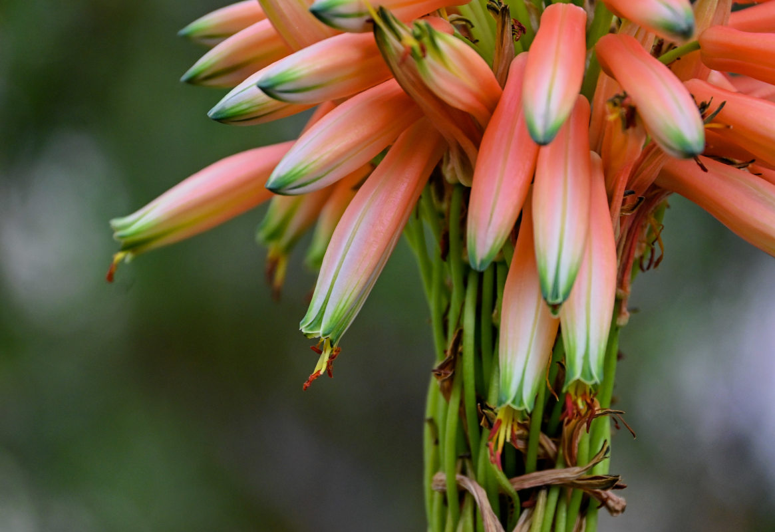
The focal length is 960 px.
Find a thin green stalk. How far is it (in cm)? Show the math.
Pixel: (470, 362)
Edge pixels: (469, 271), (473, 461)
Apparent span = √((473 − 469)² + (461 − 271)²) = 190 px
Physical span ≈ 2.8 cm
Depth = focal length × physical span ÷ apparent span = 960 × 2.8 ÷ 190 = 14.1 cm
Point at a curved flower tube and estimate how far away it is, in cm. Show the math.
Pixel: (592, 291)
Edge pixels: (583, 382), (599, 156)
Apparent span = √((599 − 583)² + (382 − 156)²) = 227 px
Physical span ≈ 2.9 cm
Depth = focal length × physical span ÷ apparent span = 960 × 2.9 ÷ 227 = 12.3 cm
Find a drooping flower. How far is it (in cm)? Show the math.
Pixel: (370, 233)
Edge pixels: (319, 368), (428, 124)
Apparent span = √((428 − 319)² + (368 − 124)²) = 267 px
Physical span ≈ 3.7 cm
Depth = focal length × physical span ÷ apparent span = 960 × 3.7 ÷ 267 = 13.3 cm
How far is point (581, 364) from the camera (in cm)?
12.1
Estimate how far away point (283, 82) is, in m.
0.125
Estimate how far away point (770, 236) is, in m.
0.130
